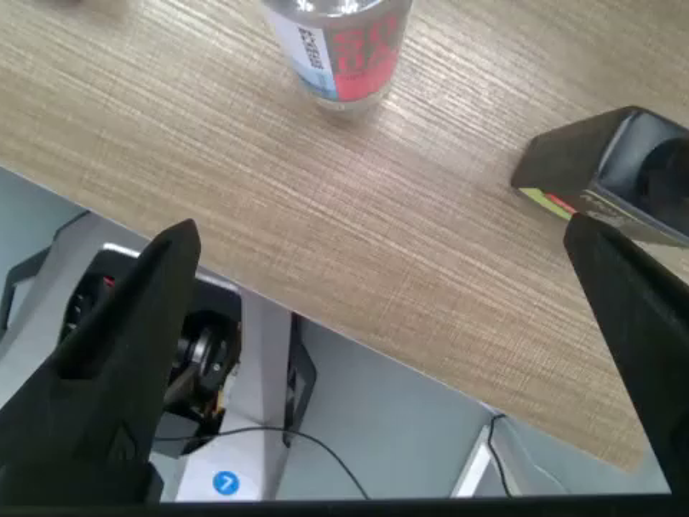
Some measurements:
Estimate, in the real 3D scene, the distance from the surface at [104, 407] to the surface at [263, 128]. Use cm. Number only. 23.1
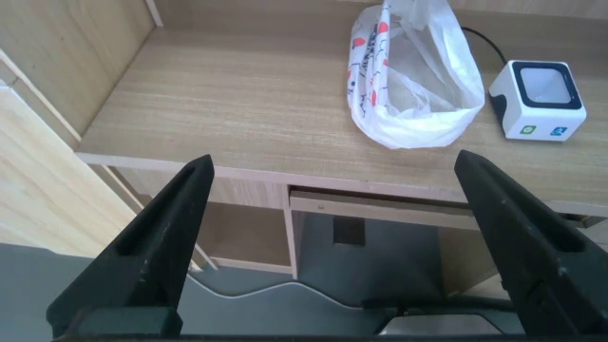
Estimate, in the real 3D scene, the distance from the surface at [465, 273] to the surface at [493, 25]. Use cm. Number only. 64.8
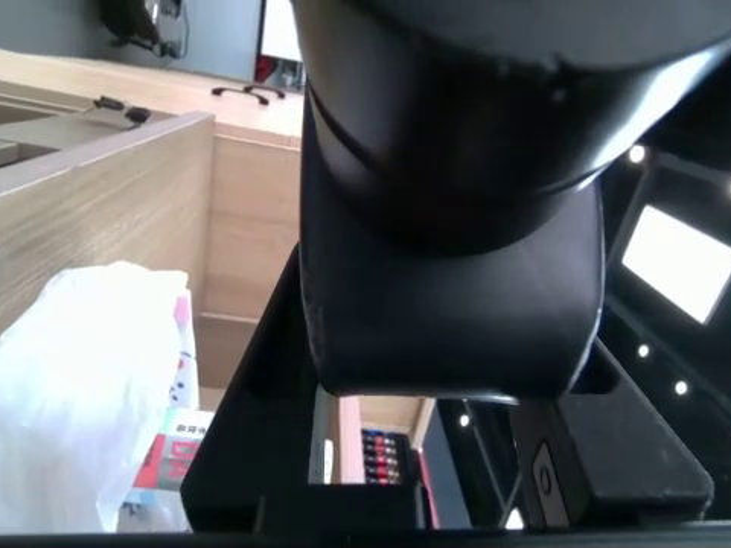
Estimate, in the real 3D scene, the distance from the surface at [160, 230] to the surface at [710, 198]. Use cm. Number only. 336.3
